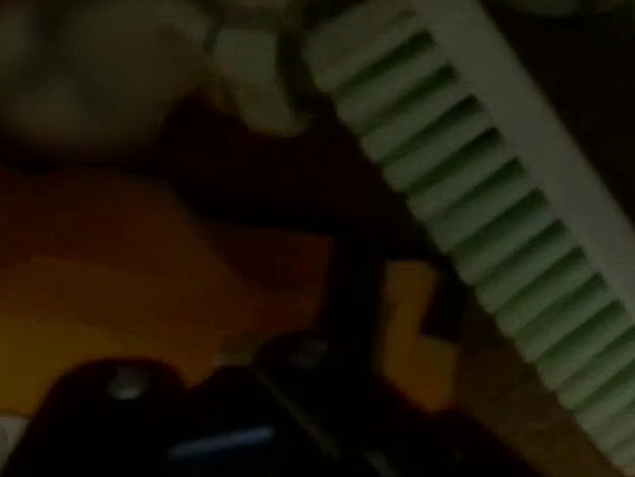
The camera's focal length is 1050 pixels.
Please estimate how far the spot at (64, 62) lies from the handled scrub brush at (565, 184).
=> 8.5 cm
How far off is the spot at (538, 49) from the spot at (400, 294)?
=> 5.7 cm
Please compute the straight-line distance between the spot at (552, 2) and the spot at (154, 330).
=> 9.6 cm
Is the handled scrub brush at (565, 184) or the spot at (538, 49) the nearer one?
=> The handled scrub brush at (565, 184)
